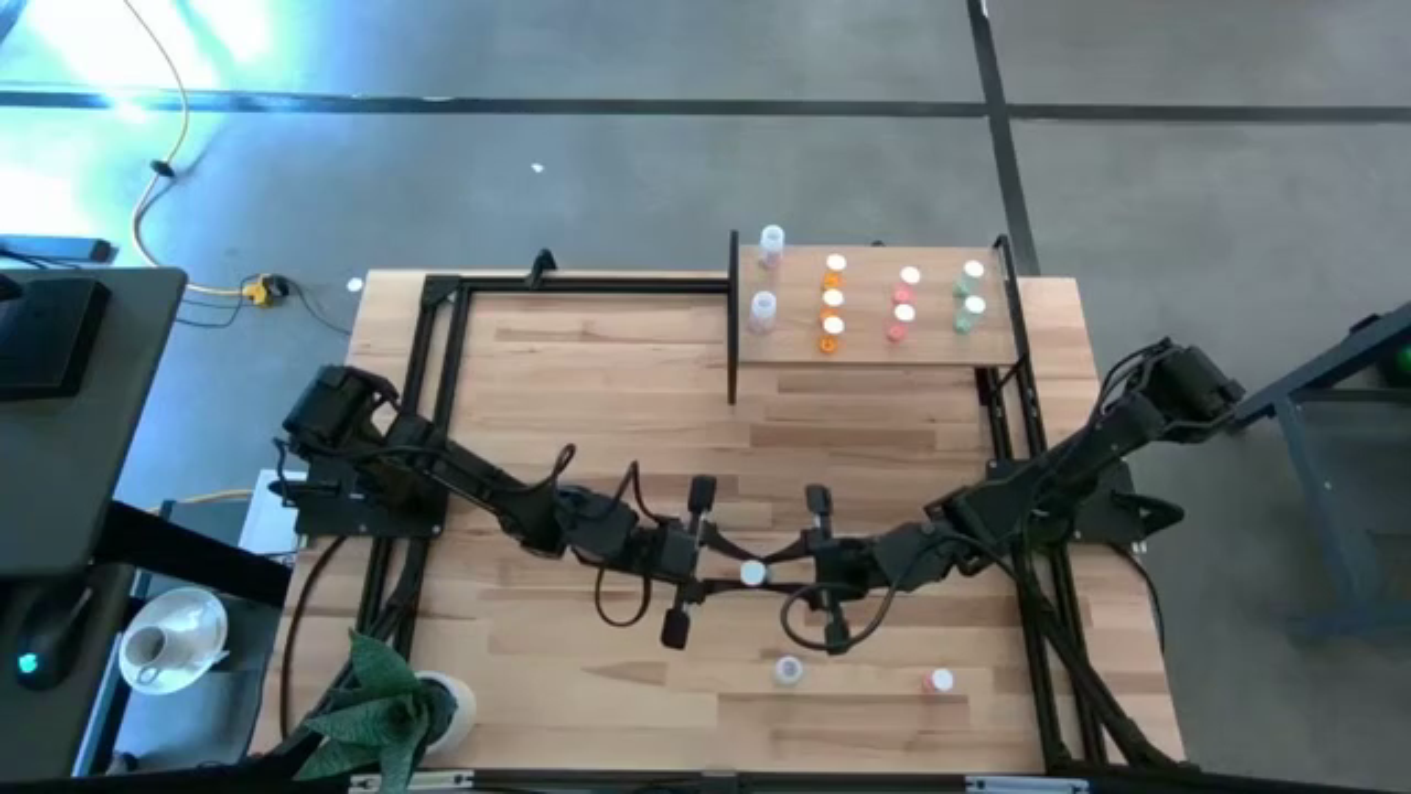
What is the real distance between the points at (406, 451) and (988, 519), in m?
0.58
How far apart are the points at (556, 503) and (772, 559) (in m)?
0.25
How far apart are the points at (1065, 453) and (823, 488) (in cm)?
24.3
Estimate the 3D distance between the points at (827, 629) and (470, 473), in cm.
39.8
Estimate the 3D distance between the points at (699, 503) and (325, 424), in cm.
37.9
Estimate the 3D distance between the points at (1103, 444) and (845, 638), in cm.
31.7
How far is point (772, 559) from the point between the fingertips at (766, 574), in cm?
2.0
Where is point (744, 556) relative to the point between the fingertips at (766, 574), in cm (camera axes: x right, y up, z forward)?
-2.5, 2.1, -0.6
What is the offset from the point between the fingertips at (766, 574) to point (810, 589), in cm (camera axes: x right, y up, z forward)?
4.3, -0.6, -4.1
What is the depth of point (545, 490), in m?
0.77
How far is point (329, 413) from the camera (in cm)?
66.1
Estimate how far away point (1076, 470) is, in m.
0.68
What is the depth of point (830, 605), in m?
0.74
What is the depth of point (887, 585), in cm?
73.6
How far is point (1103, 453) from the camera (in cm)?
67.2
